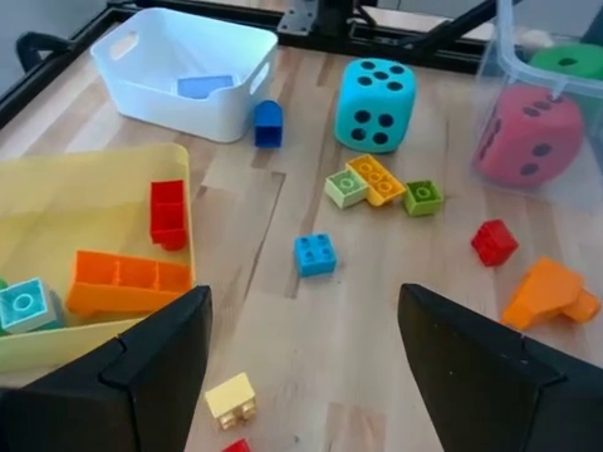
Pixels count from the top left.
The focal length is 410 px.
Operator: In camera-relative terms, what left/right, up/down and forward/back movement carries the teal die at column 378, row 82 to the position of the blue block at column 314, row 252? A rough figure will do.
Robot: Left: 0.08 m, then down: 0.18 m, then back: 0.07 m.
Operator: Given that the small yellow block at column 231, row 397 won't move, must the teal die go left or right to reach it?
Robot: Left.
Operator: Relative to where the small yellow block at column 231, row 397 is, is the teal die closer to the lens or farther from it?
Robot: Farther.
